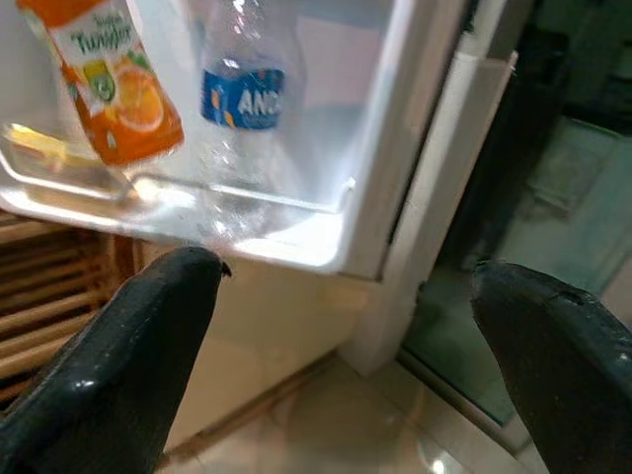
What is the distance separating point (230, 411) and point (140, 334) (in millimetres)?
840

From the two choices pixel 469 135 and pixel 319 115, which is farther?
pixel 469 135

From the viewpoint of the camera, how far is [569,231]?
3.384ft

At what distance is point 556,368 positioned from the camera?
0.070 metres

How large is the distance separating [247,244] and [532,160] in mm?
946

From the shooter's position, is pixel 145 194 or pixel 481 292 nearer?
pixel 481 292

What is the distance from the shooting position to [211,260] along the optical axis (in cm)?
9.6

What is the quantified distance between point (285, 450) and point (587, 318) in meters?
0.895

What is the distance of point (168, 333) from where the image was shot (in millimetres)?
71

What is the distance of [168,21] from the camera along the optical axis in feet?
0.893

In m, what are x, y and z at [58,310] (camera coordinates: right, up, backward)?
(-0.329, -0.102, -0.508)

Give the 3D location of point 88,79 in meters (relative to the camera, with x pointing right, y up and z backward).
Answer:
(-0.135, 0.089, -0.236)

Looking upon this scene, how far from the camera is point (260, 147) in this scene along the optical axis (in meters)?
0.287

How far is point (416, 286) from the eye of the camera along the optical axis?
89.9cm

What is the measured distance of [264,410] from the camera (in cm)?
88.1

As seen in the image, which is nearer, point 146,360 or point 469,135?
point 146,360

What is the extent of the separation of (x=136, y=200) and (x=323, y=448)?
73.5 cm
